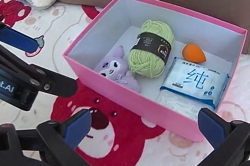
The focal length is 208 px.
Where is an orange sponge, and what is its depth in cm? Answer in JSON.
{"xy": [193, 53], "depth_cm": 42.9}
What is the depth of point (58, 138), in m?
0.076
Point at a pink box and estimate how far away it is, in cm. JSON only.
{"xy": [134, 95], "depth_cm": 31.4}
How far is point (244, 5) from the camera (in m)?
0.361
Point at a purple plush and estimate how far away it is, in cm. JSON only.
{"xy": [116, 72], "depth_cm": 41.6}
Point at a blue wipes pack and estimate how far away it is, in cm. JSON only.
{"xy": [196, 81], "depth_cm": 40.2}
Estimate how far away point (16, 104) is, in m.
0.111
